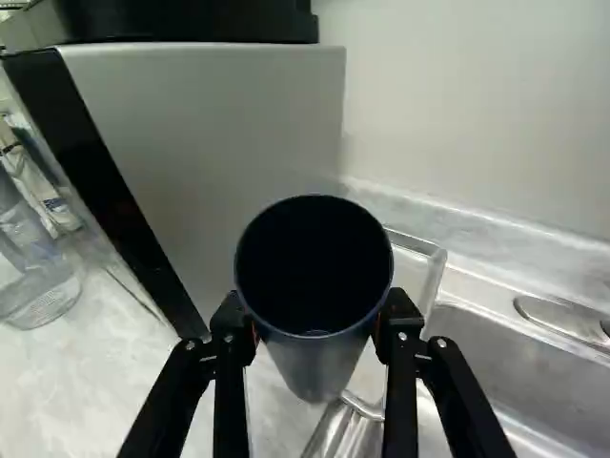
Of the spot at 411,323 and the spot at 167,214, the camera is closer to the spot at 411,323.
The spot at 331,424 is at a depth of 0.245 m.
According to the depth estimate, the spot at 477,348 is 0.375 m from the camera.
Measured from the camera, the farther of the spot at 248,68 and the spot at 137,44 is the spot at 248,68.
